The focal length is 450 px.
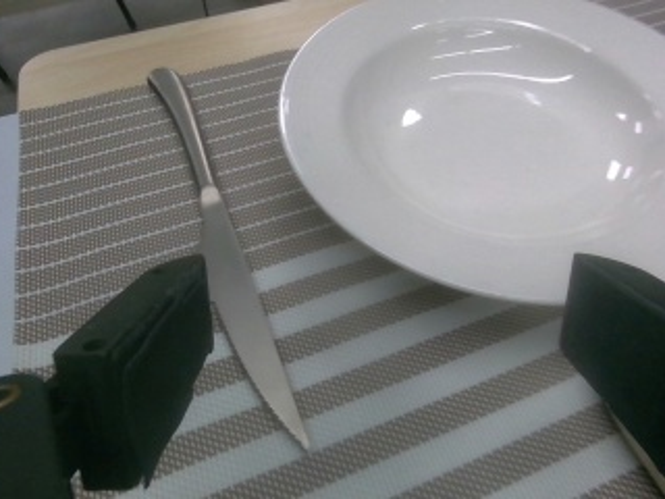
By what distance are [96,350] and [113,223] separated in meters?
0.17

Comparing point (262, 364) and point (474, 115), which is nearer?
point (262, 364)

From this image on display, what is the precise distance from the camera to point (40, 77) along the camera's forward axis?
1.024 ft

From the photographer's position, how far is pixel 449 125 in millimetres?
237

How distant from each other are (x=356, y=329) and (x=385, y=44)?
0.16m

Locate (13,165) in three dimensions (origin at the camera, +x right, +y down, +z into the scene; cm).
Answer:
(-16.7, -4.4, 23.7)

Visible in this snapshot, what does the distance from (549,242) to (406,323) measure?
6.8 cm

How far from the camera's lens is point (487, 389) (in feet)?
0.54

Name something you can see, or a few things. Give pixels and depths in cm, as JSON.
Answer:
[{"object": "white deep plate", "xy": [516, 136], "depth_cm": 23.2}, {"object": "steel knife", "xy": [231, 260], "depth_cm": 19.8}, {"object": "striped placemat", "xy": [402, 385], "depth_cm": 16.5}]

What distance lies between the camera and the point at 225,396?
0.16m

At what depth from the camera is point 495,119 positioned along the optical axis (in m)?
0.24

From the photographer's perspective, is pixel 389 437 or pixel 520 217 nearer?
pixel 389 437

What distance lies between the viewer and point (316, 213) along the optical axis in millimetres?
216

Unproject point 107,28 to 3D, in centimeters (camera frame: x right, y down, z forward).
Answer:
(-62.0, -61.0, 124.0)

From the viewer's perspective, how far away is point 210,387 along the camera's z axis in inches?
6.49

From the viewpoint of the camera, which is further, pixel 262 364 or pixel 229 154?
pixel 229 154

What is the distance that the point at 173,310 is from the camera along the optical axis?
0.08 metres

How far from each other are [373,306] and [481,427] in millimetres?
60
